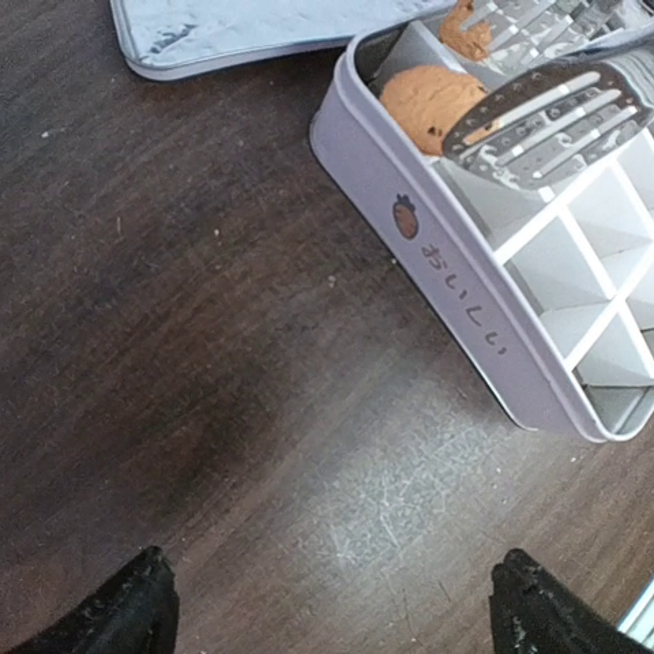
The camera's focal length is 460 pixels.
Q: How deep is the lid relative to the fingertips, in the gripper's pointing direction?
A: 14.4 cm or so.
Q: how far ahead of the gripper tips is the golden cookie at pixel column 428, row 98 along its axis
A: Roughly 9.4 cm ahead of the tips.
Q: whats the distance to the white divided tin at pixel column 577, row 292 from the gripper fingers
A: The fingertips are 14.8 cm from the white divided tin at pixel column 577, row 292.
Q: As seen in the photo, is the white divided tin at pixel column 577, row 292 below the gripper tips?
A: No.
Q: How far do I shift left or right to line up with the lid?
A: Roughly 7.2 cm left.
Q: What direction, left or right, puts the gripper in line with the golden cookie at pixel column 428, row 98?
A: Should be right.
